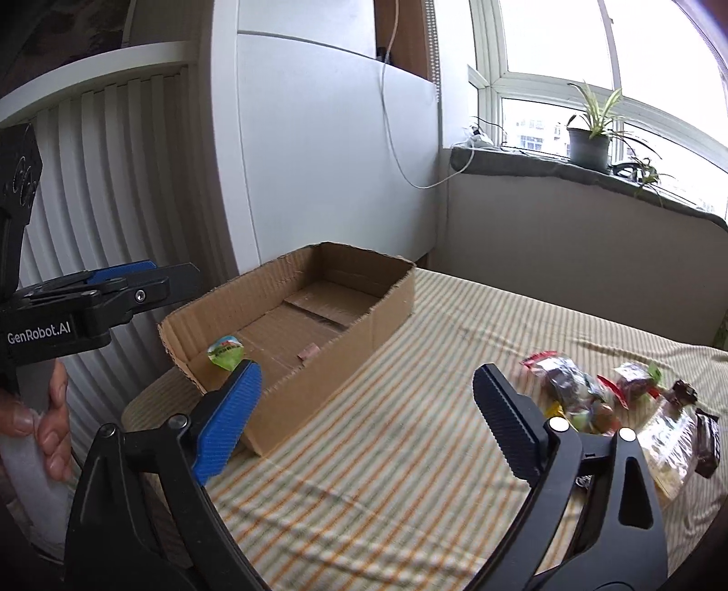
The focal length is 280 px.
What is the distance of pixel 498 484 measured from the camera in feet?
0.484

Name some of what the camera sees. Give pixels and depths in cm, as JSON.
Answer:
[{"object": "striped cloth", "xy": [409, 454], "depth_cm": 18.2}]

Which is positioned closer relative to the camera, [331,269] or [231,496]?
[231,496]

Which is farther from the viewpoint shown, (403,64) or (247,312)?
(403,64)

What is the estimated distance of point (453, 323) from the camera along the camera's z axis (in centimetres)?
32.4

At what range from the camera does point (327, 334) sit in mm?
313

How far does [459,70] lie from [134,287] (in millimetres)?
1076

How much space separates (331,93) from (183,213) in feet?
0.996

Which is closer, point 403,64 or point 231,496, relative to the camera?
point 231,496

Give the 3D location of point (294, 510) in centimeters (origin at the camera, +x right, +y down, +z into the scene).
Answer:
(-4.9, 15.3, 14.2)

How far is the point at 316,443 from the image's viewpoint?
0.194 meters

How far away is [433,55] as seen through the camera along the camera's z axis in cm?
57.8

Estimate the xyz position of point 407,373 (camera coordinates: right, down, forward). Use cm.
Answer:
(4.1, 8.3, 25.9)

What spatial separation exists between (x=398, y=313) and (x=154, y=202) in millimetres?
385

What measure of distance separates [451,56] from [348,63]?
0.554 m

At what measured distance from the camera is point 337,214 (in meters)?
0.479

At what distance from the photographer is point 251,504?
14.1cm

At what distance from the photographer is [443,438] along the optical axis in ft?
0.629
